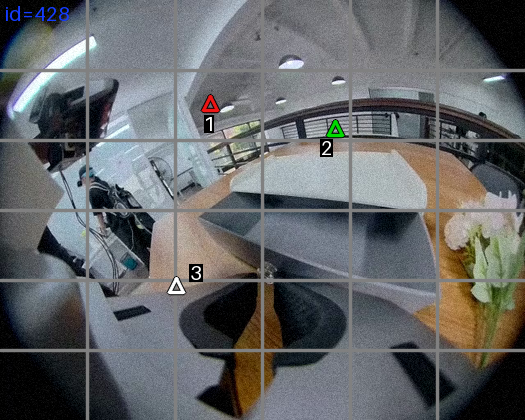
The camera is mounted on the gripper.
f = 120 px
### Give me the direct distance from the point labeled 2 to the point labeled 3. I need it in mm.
Approximately 7626 mm

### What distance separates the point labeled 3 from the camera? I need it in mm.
Approximately 158 mm

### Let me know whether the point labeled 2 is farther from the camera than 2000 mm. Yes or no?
Yes

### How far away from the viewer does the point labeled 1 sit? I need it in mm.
Approximately 3857 mm

